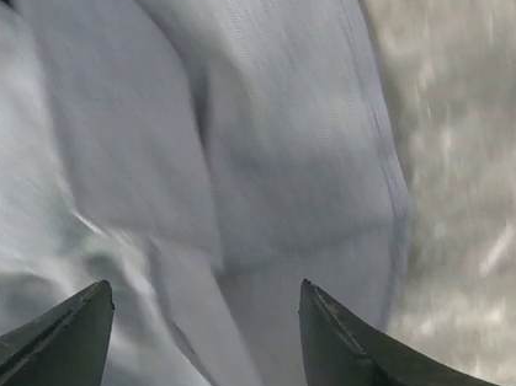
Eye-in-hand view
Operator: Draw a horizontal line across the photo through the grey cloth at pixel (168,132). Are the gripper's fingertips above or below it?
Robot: In the photo, the gripper's fingertips are below the grey cloth at pixel (168,132).
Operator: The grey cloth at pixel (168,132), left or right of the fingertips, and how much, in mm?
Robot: That's 17 millimeters left.
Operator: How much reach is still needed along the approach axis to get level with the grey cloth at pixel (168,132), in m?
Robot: Estimated 0.079 meters.
